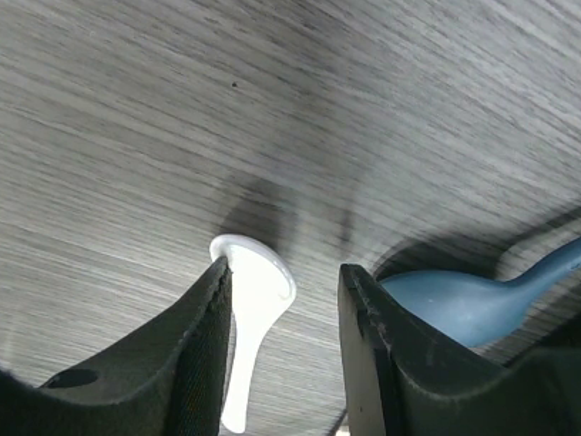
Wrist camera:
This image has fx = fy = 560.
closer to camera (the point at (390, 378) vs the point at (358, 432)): the point at (390, 378)
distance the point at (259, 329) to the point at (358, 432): 7.5 cm
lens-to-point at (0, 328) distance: 17.7 cm
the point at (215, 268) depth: 13.9 cm
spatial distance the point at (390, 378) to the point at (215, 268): 7.1 cm
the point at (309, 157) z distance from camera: 12.9 cm
